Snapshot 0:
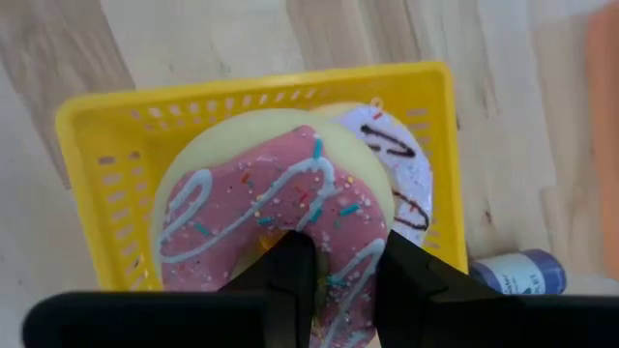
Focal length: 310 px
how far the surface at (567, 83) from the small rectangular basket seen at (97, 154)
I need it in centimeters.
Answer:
About 31.4 cm
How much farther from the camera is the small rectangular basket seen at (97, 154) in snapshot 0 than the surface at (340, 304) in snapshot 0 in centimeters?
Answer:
About 3.0 cm
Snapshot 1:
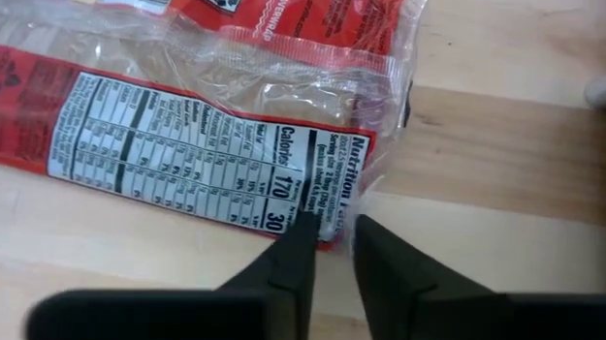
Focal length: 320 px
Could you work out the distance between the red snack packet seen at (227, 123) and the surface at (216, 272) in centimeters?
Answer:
About 5.0 cm
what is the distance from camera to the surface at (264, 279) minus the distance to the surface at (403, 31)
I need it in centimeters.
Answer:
About -5.3 cm
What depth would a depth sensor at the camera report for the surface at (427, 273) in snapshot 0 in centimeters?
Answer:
About 6.6 cm
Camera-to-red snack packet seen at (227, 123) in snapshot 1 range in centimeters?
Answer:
About 10.7 cm
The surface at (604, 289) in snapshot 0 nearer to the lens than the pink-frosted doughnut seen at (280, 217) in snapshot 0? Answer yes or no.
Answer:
No
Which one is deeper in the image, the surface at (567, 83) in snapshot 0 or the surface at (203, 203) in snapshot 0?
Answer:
The surface at (567, 83) in snapshot 0
